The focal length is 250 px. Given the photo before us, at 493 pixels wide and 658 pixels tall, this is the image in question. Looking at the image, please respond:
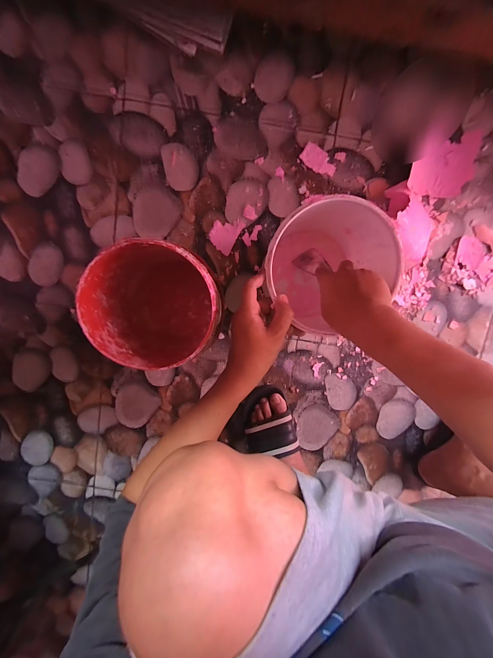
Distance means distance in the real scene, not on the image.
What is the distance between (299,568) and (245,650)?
0.176 feet

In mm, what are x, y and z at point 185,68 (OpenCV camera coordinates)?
(-111, -474, 449)

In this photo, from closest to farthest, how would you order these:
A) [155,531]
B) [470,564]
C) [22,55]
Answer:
[155,531]
[470,564]
[22,55]

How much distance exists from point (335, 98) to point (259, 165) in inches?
7.20

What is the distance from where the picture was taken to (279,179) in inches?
18.86

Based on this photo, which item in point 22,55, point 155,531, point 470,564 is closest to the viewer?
point 155,531

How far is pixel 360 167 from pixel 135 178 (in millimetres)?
434

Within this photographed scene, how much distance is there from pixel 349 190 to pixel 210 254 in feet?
0.984

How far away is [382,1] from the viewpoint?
0.327 m

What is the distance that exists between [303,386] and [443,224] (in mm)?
432

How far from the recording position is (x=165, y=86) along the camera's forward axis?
1.493ft

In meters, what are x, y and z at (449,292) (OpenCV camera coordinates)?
(0.423, -0.075, 0.513)

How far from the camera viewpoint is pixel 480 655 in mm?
157

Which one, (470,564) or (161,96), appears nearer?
(470,564)

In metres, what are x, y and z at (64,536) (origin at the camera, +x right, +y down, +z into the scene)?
(-0.447, 0.511, 0.607)

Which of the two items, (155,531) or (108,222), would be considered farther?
(108,222)

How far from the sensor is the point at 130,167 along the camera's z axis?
468mm

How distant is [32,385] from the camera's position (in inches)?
20.37

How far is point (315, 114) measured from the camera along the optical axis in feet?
1.525

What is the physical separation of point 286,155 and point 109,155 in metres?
0.334

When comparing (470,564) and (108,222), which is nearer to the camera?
(470,564)

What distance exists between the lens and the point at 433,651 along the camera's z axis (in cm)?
16.2

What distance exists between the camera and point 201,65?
1.469 ft
